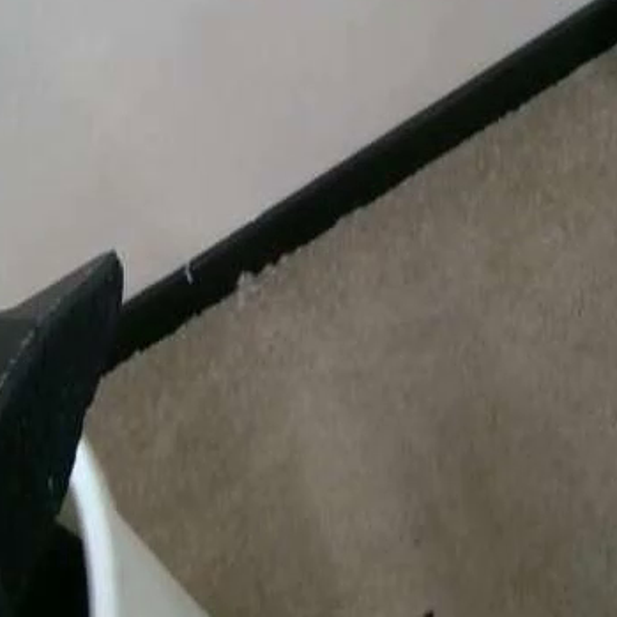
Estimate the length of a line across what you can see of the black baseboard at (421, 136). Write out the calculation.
Actual size ≈ 4.7 cm
Endpoints: (410, 119), (435, 158)
Size in the image = sqrt((435 - 410)^2 + (158 - 119)^2) = 46 px
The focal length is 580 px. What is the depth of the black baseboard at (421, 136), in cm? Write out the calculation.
Distance from the camera = focal length * actual size / size in the image = 580 * 4.7 / 46 = 59.3 cm
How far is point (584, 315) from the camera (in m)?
0.495
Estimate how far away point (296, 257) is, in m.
0.621
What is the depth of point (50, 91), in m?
0.454
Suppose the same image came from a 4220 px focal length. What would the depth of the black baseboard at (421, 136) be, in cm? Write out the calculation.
Distance from the camera = focal length * actual size / size in the image = 4220 * 4.7 / 46 = 431.2 cm
